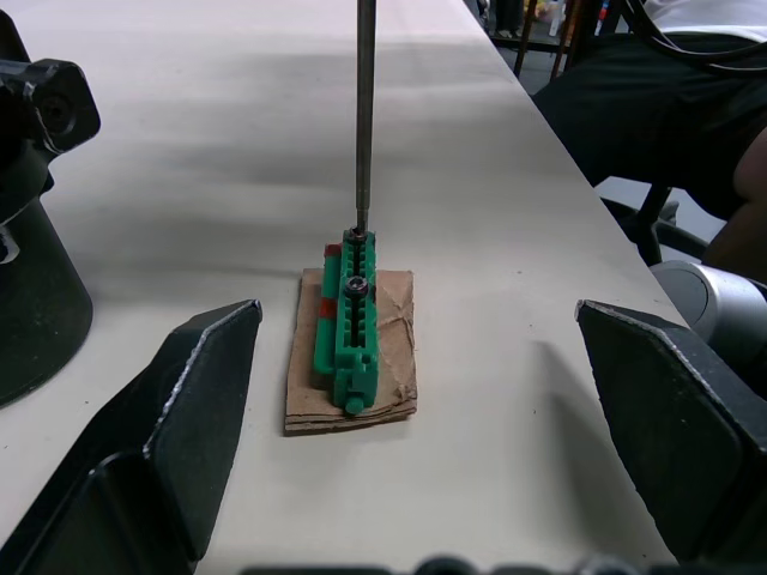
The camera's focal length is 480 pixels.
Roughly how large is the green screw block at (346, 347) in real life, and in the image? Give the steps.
True size ≈ 4.1 cm
Edge pixels: (346, 232), (346, 411)
Size in pixels = 411 − 232 = 179 px
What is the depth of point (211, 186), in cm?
17.3
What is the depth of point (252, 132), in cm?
20.9
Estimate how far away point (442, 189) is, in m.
0.175
